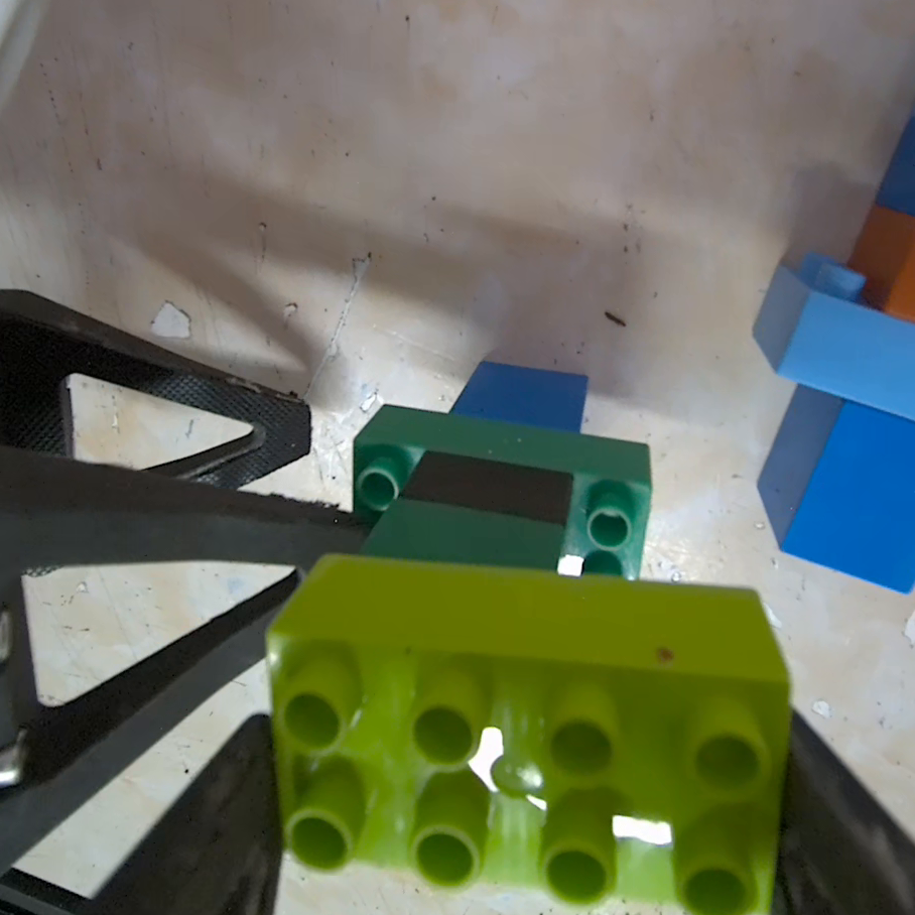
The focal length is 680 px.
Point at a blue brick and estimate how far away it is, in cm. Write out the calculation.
Location: (862, 482)
Edge pixels: (835, 568), (888, 413)
Size in the image = √((888 - 835)² + (568 - 413)²) = 164 px
Actual size ≈ 3.7 cm
Distance = focal length × actual size / size in the image = 680 × 3.7 / 164 = 15.3 cm
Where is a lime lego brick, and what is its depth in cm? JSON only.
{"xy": [627, 683], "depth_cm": 7.9}
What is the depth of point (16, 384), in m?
0.164
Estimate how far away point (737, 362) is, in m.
0.185
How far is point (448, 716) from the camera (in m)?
0.081
